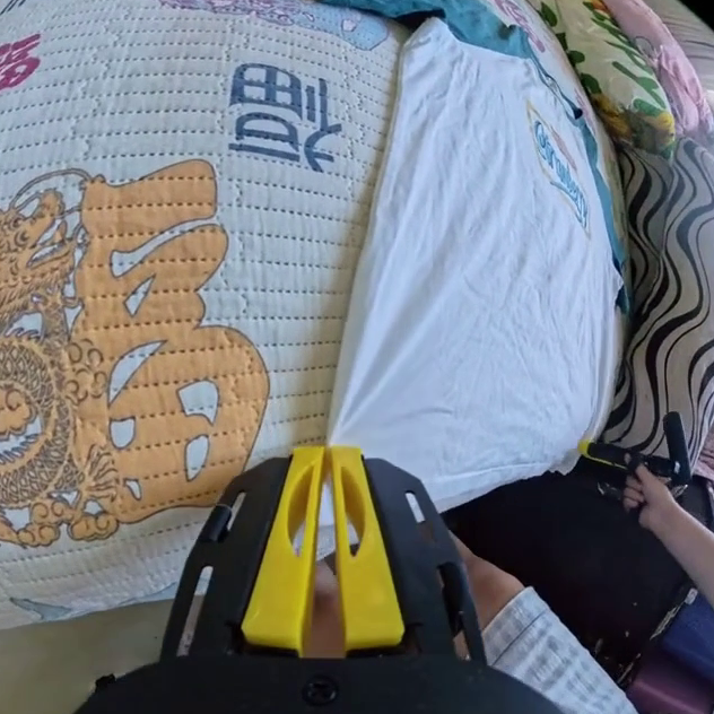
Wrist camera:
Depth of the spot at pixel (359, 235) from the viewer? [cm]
Roughly 17.8 centimetres.
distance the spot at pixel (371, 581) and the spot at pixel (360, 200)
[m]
roughly 0.183 metres
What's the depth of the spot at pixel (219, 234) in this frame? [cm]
Looks like 13.5 centimetres.
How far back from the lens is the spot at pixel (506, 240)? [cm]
Estimated at 26.2 centimetres.
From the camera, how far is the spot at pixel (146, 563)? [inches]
Roughly 4.2 inches.
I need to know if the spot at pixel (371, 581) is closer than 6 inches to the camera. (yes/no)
yes
